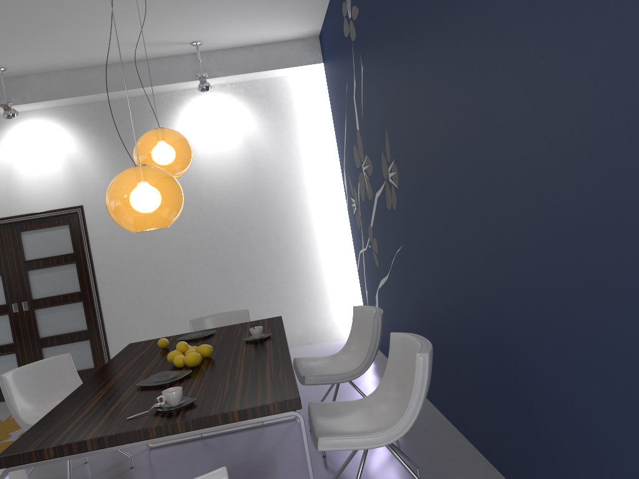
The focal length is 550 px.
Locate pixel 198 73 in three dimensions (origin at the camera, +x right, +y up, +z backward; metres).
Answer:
(-1.27, 1.76, -5.84)

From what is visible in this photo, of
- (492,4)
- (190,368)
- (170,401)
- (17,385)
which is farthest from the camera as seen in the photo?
(17,385)

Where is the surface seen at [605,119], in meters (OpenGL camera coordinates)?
(0.80, 0.34, -1.55)

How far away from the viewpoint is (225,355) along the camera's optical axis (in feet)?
10.1

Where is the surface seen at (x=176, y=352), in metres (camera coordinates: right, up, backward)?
(-0.78, -0.62, -3.03)

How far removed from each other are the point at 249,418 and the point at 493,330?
4.05ft

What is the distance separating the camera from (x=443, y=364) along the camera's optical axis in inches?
139

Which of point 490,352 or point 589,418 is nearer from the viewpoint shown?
point 589,418

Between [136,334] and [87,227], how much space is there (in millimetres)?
1353

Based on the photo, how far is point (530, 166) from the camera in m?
2.01

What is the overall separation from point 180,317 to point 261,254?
3.94ft

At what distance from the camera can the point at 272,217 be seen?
6.55 metres

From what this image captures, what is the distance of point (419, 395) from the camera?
94.7 inches

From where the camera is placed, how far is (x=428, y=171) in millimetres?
3194

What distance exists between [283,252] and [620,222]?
204 inches

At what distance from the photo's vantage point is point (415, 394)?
2404 millimetres

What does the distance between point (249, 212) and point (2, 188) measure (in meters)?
2.78

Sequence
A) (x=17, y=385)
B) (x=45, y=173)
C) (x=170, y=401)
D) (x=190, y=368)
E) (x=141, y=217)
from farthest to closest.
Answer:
(x=45, y=173)
(x=17, y=385)
(x=190, y=368)
(x=141, y=217)
(x=170, y=401)

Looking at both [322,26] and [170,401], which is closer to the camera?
[170,401]

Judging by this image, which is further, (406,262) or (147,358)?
(406,262)

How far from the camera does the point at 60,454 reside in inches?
80.0

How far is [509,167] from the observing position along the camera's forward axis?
218 cm

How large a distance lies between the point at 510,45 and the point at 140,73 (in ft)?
16.4
